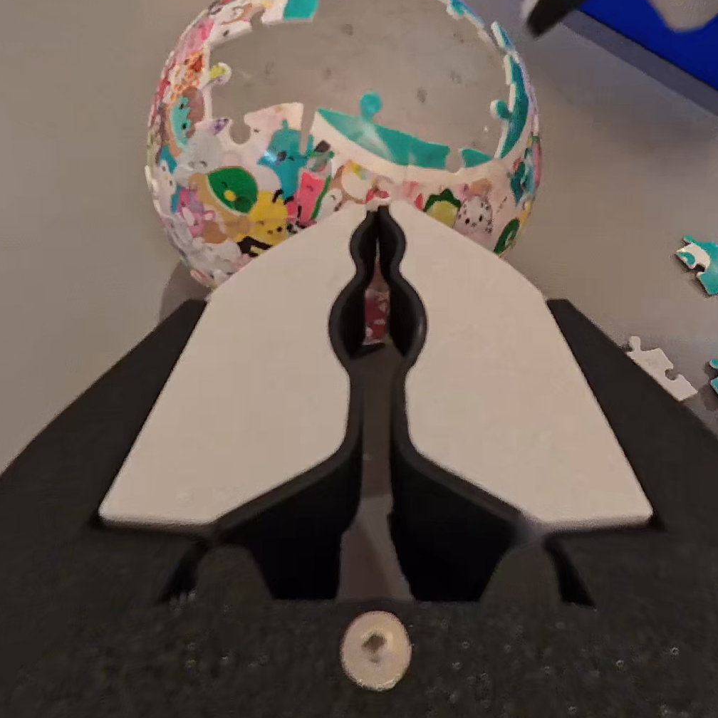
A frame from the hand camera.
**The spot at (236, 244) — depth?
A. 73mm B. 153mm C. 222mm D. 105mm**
B. 153mm

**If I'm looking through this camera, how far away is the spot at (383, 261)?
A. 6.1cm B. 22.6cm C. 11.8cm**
C. 11.8cm

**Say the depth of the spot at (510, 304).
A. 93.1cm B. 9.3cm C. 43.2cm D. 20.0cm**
B. 9.3cm

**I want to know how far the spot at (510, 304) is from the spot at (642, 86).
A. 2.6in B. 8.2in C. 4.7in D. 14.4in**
D. 14.4in

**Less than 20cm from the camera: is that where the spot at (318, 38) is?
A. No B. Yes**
B. Yes

